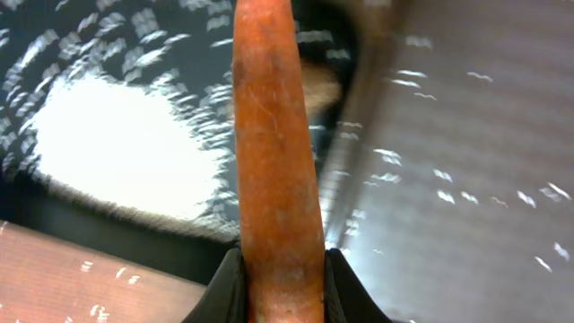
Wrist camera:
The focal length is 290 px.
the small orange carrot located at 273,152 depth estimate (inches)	3.1
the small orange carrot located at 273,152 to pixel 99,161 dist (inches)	7.7
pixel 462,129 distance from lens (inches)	7.5
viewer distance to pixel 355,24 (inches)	7.0
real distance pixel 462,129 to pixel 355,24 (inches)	3.8
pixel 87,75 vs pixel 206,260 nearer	pixel 87,75
